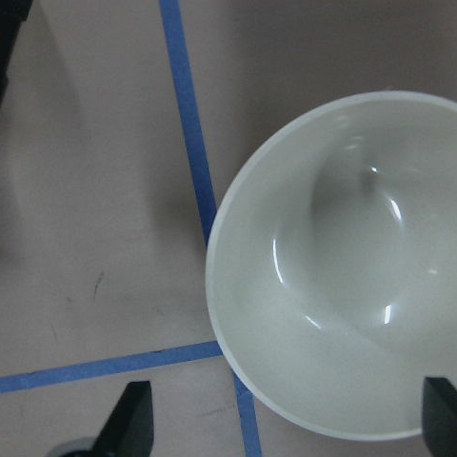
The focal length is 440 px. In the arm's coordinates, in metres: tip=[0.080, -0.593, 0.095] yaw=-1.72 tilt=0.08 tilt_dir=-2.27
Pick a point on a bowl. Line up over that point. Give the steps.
Bowl: pixel (377, 267)
Going straight down, the gripper lands at: (265, 318)
Offset right in the image ≈ 0.068 m
Offset up in the image ≈ 0.020 m
Image right, in the arm's axes = (cos(yaw), sin(yaw)) = (cos(-1.72), sin(-1.72)) = (-0.149, -0.989)
Image up, in the arm's axes = (-sin(yaw), cos(yaw)) = (0.989, -0.149)
Move = offset right × image right + offset up × image up = 0.068 × (-0.149, -0.989) + 0.020 × (0.989, -0.149) = (0.010, -0.070) m
Target = tip + move = (0.080, -0.593) + (0.010, -0.070) = (0.090, -0.663) m
Length of the move = √(0.010² + (-0.070)²) = 0.071 m
Lined up already (within 0.02 m)? 0.071 ≥ 0.02, so no
